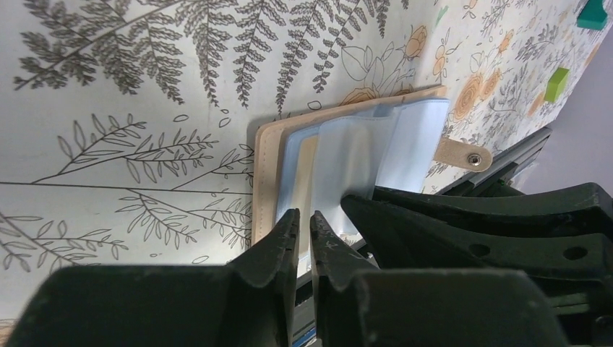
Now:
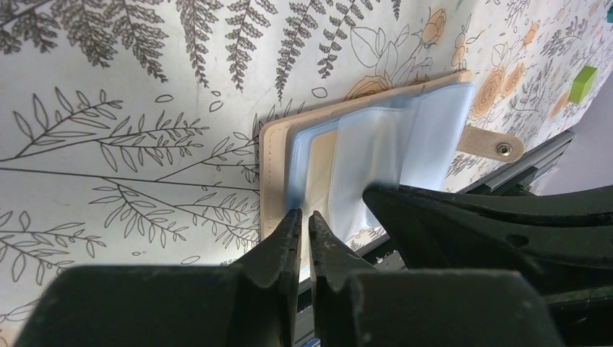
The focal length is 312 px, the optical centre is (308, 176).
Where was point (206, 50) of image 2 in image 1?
[217, 75]
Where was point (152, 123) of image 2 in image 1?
[170, 139]
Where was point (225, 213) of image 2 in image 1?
[231, 216]
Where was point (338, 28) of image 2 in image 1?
[331, 49]
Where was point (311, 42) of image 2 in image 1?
[307, 62]
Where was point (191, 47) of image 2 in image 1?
[204, 73]
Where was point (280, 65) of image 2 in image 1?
[280, 84]
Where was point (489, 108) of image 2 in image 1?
[470, 110]
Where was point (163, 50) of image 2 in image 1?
[181, 77]
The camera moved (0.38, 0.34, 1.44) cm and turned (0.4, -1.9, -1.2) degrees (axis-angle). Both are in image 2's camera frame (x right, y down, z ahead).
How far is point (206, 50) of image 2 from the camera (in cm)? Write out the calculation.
Match in image 1: (217, 75)
Lens distortion: small
With the camera's turn undone = (217, 75) rotated by (-0.4, 1.9, 1.2) degrees = (230, 77)
Disparity in y = 77 - 50 = 27 px
Pixels from centre = 77 - 176 = -99 px
Depth = (focal length * move down - pixels from centre * move ahead) / disparity = (312 * 0.34 - (-99) * 1.44) / 27 = (106.08 - (-142.56)) / 27 = 248.64 / 27 = 9.2 cm
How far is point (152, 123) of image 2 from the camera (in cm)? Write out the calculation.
Match in image 1: (170, 139)
Lens distortion: small
With the camera's turn undone = (170, 139) rotated by (-0.4, 1.9, 1.2) degrees = (183, 139)
Disparity in x = 183 - 152 = 31 px
Pixels from centre = 183 - 308 = -125 px
Depth = (focal length * move right - pixels from centre * move ahead) / disparity = (312 * 0.38 - (-125) * 1.44) / 31 = (118.56 - (-180)) / 31 = 298.56 / 31 = 9.6 cm
